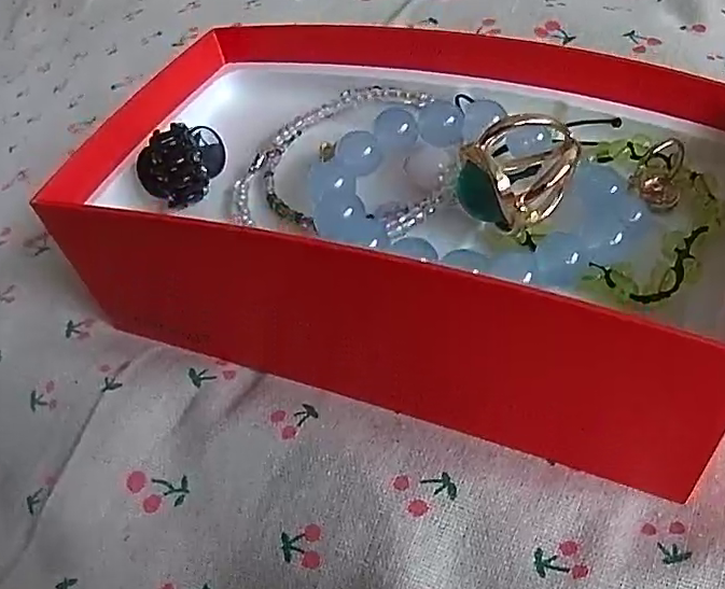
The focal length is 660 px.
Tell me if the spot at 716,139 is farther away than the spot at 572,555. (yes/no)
Yes
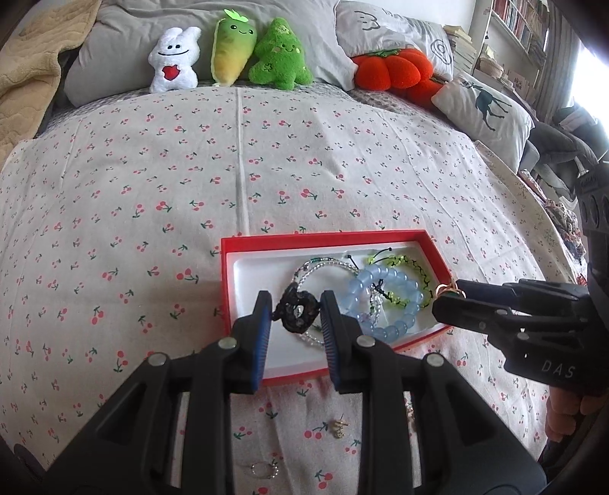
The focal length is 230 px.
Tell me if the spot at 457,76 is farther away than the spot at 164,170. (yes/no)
Yes
